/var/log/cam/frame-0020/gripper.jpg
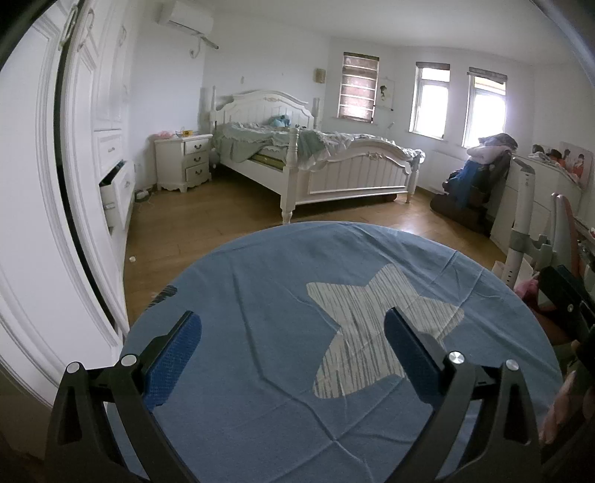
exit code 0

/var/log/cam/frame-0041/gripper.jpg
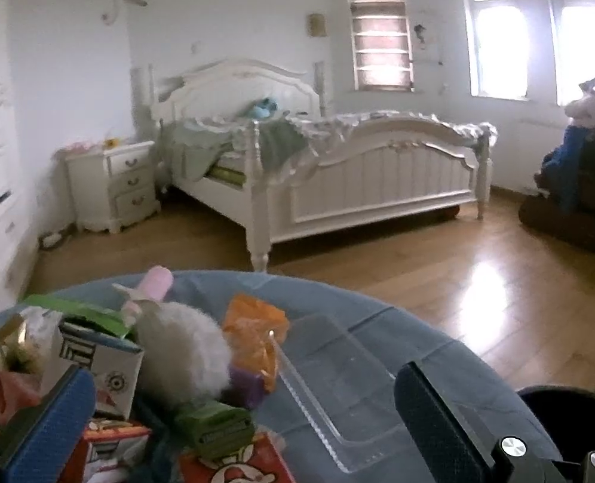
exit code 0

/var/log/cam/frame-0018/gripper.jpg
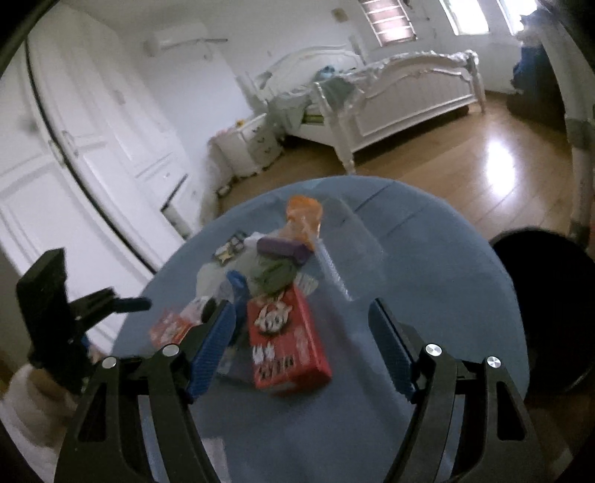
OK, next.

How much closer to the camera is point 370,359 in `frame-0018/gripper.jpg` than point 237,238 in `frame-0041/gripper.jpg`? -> 2.0 m
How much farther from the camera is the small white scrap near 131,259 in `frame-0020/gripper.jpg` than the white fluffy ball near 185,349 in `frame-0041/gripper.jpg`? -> 1.0 m
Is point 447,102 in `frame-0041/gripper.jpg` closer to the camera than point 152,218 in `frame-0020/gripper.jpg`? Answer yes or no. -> no
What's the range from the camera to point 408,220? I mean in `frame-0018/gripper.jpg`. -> 0.2 m
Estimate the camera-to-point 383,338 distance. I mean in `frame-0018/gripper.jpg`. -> 0.1 m
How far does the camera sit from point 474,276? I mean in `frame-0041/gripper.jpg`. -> 1.7 m
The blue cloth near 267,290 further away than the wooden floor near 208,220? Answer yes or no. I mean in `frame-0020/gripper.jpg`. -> no
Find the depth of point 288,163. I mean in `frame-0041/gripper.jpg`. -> 1.5 m
